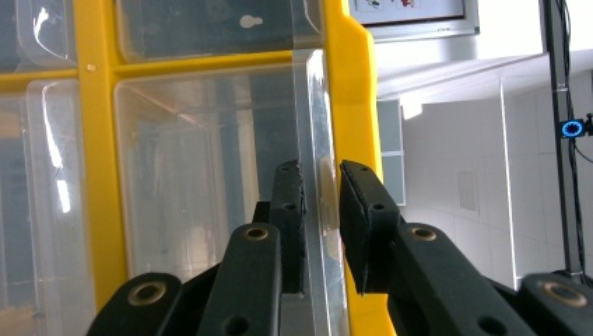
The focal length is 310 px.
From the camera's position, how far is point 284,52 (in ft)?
0.311

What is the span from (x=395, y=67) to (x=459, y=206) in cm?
130.1

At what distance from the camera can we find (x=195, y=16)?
0.315 ft

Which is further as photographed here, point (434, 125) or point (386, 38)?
point (434, 125)

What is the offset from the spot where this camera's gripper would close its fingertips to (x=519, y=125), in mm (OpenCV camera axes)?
(1212, -239, 1534)

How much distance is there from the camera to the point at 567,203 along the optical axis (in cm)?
125.1

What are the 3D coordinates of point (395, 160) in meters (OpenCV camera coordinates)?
(0.672, -0.051, 2.059)

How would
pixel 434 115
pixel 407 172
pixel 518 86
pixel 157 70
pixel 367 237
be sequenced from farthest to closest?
1. pixel 407 172
2. pixel 434 115
3. pixel 518 86
4. pixel 157 70
5. pixel 367 237

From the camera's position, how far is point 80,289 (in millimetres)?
92

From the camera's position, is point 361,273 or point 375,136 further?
point 375,136

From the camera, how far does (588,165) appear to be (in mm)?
1286

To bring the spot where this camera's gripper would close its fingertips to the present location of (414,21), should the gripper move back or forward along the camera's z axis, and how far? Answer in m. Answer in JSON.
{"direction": "forward", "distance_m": 1.182}

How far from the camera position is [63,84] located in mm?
92

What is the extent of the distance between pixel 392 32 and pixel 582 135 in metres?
0.856

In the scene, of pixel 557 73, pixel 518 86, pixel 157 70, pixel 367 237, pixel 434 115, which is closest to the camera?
pixel 367 237

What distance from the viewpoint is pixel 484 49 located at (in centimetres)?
130.1

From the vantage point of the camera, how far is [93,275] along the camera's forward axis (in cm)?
9.2

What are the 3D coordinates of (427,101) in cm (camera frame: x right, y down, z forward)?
(90.6, -45.7, 209.0)

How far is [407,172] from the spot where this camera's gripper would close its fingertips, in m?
2.398

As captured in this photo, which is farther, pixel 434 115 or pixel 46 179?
pixel 434 115

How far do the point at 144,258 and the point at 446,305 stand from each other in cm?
8.5

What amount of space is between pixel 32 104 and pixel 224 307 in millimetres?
89

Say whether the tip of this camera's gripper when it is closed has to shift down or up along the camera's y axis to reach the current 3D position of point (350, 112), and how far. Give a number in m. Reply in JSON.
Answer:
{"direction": "up", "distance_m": 0.026}

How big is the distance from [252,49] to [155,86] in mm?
33

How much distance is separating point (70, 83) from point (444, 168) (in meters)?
2.382

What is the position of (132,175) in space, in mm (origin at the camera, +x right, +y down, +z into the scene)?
(-51, 2, 95)

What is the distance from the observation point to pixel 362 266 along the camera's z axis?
77 mm
